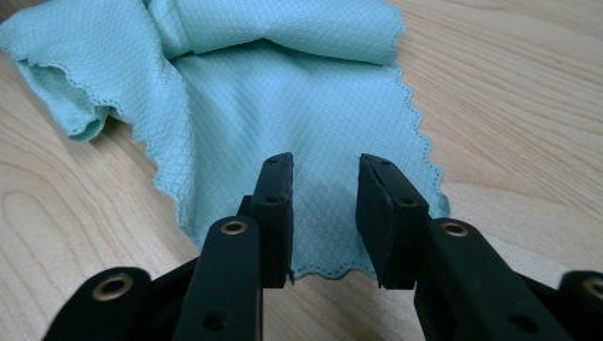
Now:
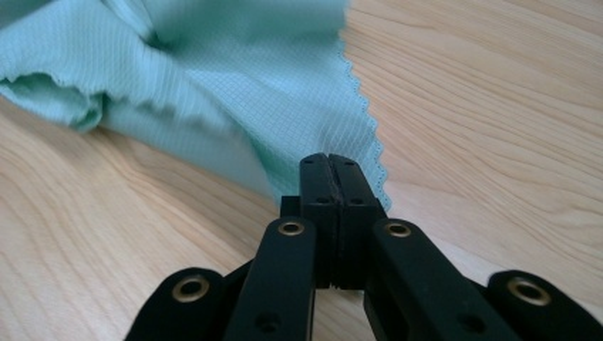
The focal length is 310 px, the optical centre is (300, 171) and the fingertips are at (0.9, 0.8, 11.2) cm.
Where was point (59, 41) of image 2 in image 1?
[84, 32]
